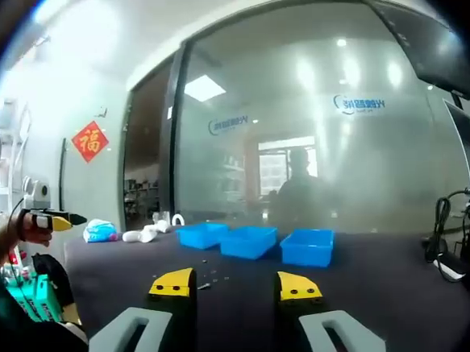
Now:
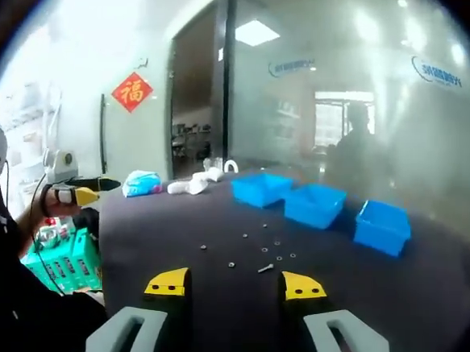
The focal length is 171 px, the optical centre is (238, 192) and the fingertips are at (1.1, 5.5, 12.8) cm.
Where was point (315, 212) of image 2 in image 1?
[248, 246]
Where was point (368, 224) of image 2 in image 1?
[291, 246]
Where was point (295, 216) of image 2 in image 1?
[230, 252]
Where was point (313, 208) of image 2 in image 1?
[245, 243]
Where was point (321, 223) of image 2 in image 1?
[253, 255]
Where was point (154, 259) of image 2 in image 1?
[118, 291]
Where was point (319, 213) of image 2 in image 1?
[251, 247]
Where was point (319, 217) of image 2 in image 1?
[251, 250]
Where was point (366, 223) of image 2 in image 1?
[289, 246]
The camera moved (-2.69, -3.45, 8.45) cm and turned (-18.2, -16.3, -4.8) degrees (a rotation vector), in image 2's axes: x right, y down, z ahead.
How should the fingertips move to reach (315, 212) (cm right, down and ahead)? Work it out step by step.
Match in image 1: (248, 246)
Lens distortion: too large to triangulate
Estimated depth ≈ 32.4 cm
Right of the camera ≈ 15.7 cm
Down from the camera ≈ 4.1 cm
Offset = (right, down, depth) - fingertips = (15.7, 4.1, 32.4) - (1.1, 5.5, 12.8) = (14.6, -1.4, 19.6) cm
Between the fingers? no
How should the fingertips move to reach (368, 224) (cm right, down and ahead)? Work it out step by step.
Match in image 1: (291, 246)
Lens distortion: too large to triangulate
Estimated depth ≈ 23.8 cm
Right of the camera ≈ 23.3 cm
Down from the camera ≈ 5.8 cm
Offset = (right, down, depth) - fingertips = (23.3, 5.8, 23.8) - (1.1, 5.5, 12.8) = (22.2, 0.3, 11.0) cm
Between the fingers? no
